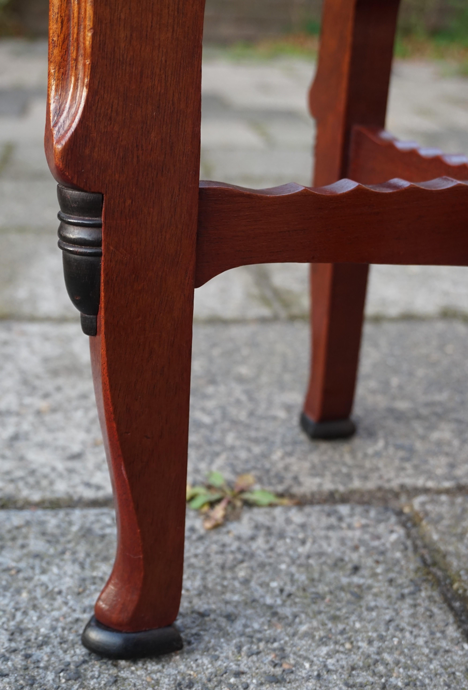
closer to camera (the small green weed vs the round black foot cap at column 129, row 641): round black foot cap
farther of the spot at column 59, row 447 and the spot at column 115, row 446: spot at column 59, row 447
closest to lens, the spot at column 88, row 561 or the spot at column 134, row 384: spot at column 134, row 384
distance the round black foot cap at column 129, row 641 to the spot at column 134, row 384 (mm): 137
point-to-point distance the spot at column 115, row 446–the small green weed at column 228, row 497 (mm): 178
